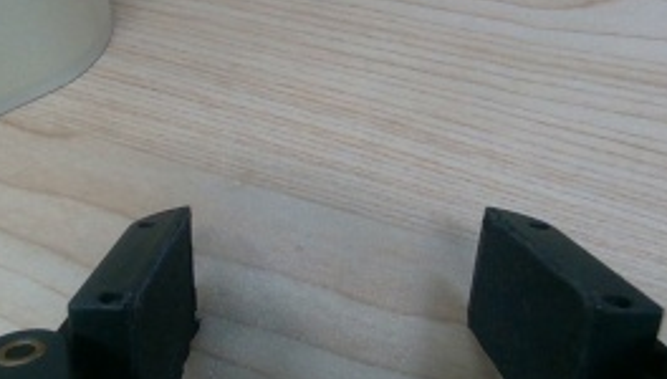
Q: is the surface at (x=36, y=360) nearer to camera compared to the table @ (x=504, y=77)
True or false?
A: True
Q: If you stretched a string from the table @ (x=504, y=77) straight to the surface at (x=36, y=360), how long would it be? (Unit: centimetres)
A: 12.8 cm
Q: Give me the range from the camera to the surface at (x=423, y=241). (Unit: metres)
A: 0.120 m
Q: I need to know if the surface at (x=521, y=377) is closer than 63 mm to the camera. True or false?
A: False
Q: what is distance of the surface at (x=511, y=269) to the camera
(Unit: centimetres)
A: 8.4 cm
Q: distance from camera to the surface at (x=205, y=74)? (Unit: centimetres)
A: 14.3 cm
